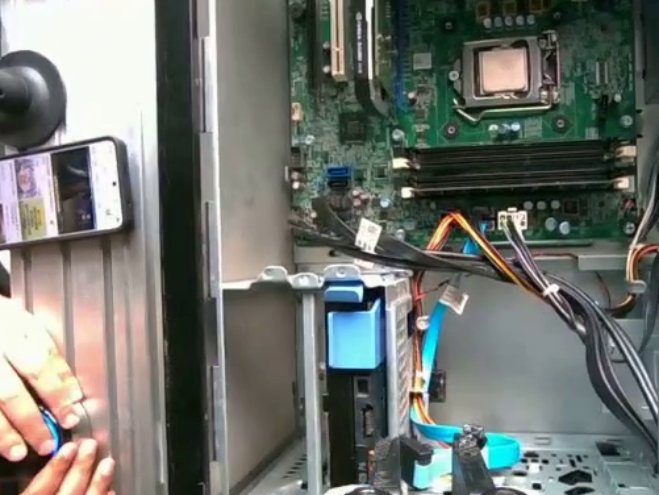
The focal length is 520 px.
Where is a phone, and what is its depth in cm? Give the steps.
Pixel: (67, 191)
Edges: (42, 150), (56, 240)
Size in pixels = sqrt((56 - 42)**2 + (240 - 150)**2) = 91 px
Real size ~ 7.7 cm
Depth = focal length * real size / size in pixels = 520 * 7.7 / 91 = 44.0 cm
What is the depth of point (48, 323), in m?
0.45
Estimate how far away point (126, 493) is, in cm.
43.6
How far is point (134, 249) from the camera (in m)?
0.43
